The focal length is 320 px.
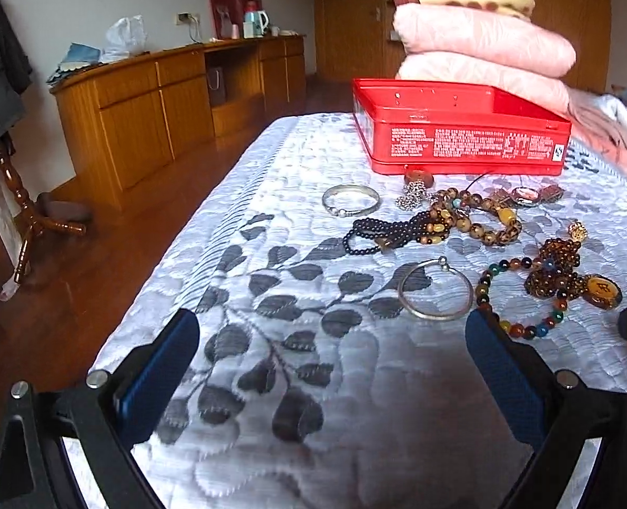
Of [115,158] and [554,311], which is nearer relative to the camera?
[554,311]

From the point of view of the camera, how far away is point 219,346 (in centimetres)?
16.1

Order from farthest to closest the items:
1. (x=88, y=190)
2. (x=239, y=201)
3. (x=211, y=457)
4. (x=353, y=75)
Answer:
1. (x=353, y=75)
2. (x=88, y=190)
3. (x=239, y=201)
4. (x=211, y=457)

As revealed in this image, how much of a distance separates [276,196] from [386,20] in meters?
4.049

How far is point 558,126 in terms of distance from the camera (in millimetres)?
266

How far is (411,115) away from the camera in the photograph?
275 millimetres

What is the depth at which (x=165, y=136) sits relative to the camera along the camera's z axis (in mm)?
1518

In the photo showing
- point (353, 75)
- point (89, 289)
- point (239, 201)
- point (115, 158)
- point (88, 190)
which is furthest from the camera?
point (353, 75)

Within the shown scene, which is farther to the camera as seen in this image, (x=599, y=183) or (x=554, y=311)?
(x=599, y=183)

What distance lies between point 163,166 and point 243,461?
1740 millimetres

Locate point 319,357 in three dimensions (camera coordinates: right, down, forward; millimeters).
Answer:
(3, 51, 154)

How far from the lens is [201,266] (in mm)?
214

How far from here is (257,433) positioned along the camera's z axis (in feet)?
0.402

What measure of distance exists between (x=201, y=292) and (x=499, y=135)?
12.31 inches

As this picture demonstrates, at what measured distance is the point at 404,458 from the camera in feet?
0.356

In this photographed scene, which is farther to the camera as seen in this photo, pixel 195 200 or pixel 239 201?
pixel 195 200

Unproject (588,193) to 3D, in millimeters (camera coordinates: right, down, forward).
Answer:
(314, -62, 267)

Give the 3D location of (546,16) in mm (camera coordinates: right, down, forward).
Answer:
(2380, -2400, 1972)

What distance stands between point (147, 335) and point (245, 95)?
2.334 meters

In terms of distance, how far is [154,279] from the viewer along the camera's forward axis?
8.23 inches

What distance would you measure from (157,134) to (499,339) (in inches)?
68.95

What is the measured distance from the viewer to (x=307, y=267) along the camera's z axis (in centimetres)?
21.0

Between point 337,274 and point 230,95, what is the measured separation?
7.739ft
